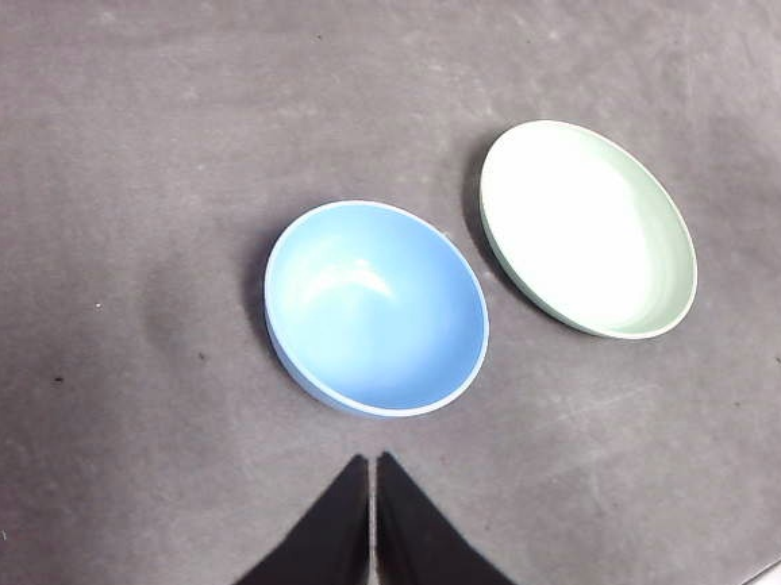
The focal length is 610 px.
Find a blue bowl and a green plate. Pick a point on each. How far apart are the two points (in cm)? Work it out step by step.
Blue bowl: at (374, 307), depth ≈ 39.8 cm
Green plate: at (587, 227), depth ≈ 51.6 cm
Gap in the image plane ≈ 19.1 cm
Depth gap = 51.6 - 39.8 = 11.8 cm
Total distance = √(gap in the image plane² + depth gap²) = √(19.1² + 11.8²) = 22.5 cm
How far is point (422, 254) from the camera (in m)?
0.394
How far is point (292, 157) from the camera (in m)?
0.442
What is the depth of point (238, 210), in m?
0.408
